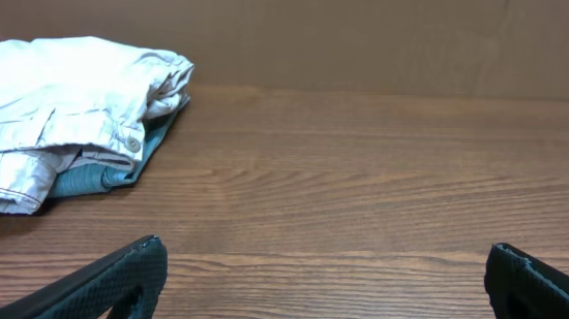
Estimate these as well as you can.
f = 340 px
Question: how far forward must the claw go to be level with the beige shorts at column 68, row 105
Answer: 23.1 cm

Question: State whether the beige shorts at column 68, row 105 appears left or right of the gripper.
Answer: left

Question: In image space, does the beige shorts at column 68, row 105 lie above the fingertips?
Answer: yes

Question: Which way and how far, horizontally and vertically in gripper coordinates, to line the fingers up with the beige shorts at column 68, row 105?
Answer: 25.2 cm left; 4.2 cm down

